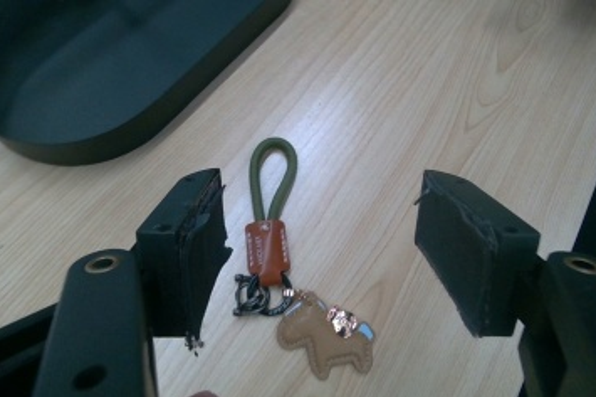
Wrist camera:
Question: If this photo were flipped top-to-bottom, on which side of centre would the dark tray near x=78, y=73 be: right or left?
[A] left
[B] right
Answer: A

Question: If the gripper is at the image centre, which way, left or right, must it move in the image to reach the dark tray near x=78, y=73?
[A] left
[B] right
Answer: A

